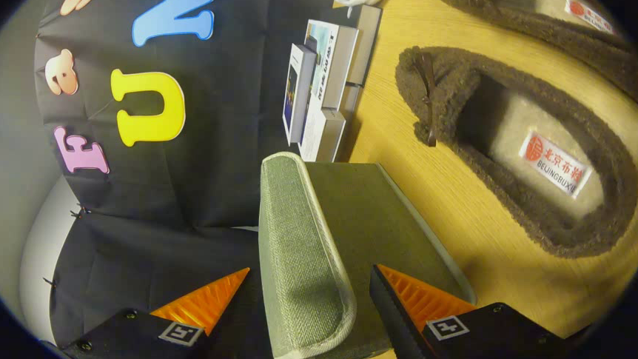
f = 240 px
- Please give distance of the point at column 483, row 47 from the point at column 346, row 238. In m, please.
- 0.256 m
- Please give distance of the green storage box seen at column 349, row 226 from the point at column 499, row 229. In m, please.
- 0.148 m
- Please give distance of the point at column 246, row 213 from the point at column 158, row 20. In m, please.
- 0.985 m
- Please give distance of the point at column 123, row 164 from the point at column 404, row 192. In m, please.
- 1.067 m
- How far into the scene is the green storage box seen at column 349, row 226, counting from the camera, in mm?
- 239 mm
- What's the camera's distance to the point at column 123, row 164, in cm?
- 79.4 cm
